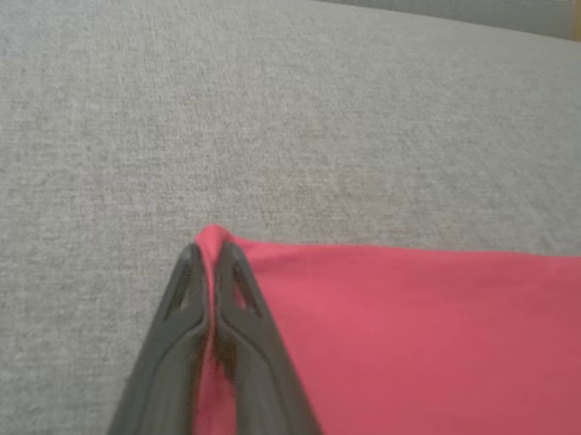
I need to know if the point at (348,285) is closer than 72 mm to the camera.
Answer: no
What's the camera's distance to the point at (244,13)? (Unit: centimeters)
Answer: 19.6 cm
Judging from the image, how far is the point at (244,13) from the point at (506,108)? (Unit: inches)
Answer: 4.9 in
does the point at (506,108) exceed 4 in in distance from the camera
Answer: yes
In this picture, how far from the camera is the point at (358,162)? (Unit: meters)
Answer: 0.147 m
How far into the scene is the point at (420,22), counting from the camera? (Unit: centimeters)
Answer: 24.4 cm
